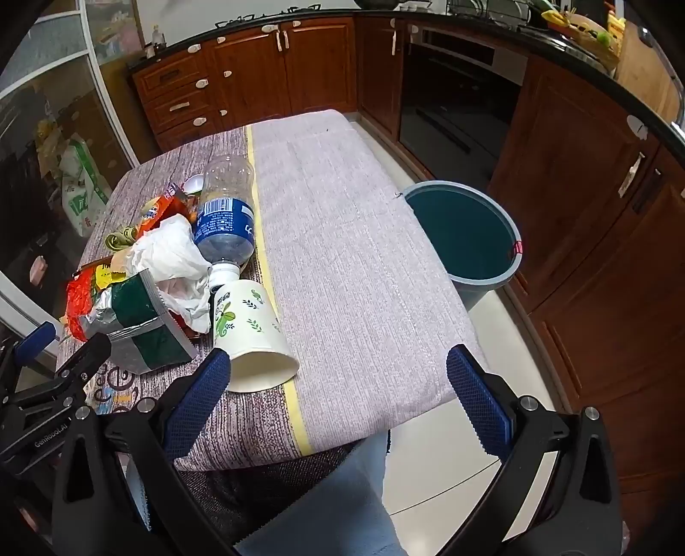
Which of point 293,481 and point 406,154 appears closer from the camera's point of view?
point 293,481

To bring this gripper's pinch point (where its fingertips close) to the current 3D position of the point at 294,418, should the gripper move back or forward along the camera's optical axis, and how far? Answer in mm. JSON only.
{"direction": "forward", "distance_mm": 67}

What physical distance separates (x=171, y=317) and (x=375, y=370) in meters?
0.187

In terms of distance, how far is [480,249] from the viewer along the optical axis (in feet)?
1.609

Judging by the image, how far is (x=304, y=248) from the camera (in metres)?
0.301

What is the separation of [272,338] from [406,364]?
4.82 inches

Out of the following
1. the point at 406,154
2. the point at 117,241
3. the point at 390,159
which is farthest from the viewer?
the point at 390,159

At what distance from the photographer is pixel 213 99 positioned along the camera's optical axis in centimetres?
107.3

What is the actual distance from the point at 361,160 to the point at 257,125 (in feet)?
0.953

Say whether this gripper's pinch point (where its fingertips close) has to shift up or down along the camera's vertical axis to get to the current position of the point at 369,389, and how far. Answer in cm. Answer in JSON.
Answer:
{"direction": "down", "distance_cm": 6.3}

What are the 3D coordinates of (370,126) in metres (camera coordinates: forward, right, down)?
(1.347, 0.185, -0.869)

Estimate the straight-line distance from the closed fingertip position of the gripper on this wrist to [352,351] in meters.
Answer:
0.110

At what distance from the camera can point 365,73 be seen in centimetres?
112.2

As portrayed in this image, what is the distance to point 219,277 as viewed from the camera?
0.723 ft

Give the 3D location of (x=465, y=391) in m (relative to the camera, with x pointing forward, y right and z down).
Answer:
(0.088, 0.050, 0.046)

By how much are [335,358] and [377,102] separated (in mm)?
1367

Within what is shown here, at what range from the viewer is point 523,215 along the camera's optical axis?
58.4cm

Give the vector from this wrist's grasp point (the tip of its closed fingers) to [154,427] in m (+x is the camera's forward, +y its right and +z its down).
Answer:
(-0.076, -0.056, 0.008)

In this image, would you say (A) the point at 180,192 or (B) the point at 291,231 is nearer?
(A) the point at 180,192

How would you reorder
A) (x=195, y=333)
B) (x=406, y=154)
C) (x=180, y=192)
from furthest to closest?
(x=406, y=154) > (x=180, y=192) > (x=195, y=333)

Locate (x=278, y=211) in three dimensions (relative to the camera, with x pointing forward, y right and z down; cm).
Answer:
(33.9, -8.2, -8.6)

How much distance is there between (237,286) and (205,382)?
0.139 m

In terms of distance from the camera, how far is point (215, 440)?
0.177m

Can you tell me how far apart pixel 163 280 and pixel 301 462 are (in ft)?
0.654

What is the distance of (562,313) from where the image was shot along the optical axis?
0.510 metres

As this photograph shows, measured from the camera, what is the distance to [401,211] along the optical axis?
0.330 m

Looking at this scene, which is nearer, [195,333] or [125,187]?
[195,333]
